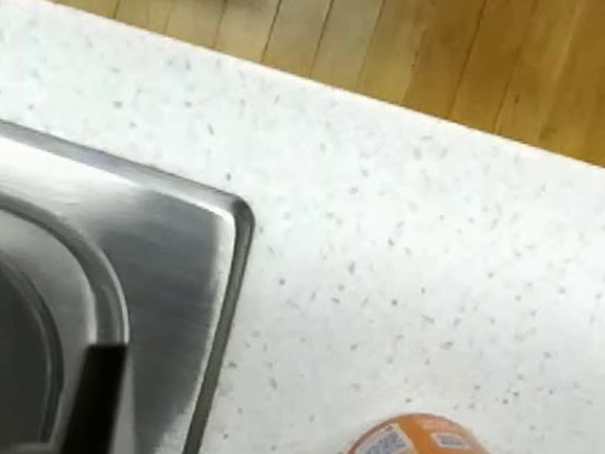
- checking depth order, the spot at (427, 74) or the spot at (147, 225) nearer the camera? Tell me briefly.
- Looks like the spot at (147, 225).
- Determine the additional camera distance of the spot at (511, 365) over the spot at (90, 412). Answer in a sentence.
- It's 26.9cm deeper.
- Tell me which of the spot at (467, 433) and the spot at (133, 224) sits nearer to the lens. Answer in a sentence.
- The nearer one is the spot at (133, 224).
